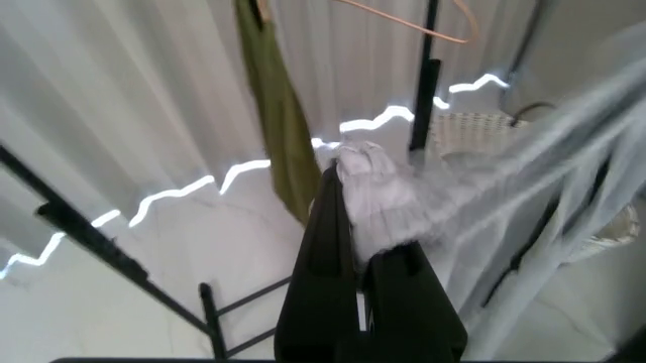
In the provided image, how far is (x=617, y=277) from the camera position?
1059 millimetres

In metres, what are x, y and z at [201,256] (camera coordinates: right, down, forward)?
(-0.464, 0.289, 1.273)

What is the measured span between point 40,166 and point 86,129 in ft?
0.689

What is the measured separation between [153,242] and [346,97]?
103.3cm

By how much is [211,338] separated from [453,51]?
1539 mm

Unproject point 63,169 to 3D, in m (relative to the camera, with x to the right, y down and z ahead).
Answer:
(-0.921, -0.043, 1.163)

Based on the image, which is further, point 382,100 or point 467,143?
point 382,100

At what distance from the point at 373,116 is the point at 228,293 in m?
1.054

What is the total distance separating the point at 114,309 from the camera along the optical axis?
3.831 ft

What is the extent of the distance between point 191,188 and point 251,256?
0.478 m

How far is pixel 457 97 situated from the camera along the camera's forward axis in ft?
5.687

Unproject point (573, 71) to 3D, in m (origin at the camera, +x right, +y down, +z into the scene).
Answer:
(1.009, -0.445, 1.309)

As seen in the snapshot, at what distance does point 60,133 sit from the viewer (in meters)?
1.086

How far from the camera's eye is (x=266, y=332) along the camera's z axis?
41.57 inches

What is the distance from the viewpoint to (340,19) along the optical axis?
4.011 ft

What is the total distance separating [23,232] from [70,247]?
0.162m

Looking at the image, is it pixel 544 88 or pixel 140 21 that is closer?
pixel 140 21

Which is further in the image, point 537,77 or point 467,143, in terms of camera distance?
point 537,77

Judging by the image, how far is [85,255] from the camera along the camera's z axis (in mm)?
1323

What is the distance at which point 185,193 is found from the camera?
148.3 cm

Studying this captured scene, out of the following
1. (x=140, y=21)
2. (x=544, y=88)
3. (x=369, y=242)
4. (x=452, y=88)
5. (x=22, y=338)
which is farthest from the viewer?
(x=452, y=88)

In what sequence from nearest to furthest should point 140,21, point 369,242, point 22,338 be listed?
point 369,242
point 140,21
point 22,338

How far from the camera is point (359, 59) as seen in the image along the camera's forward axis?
4.537 feet
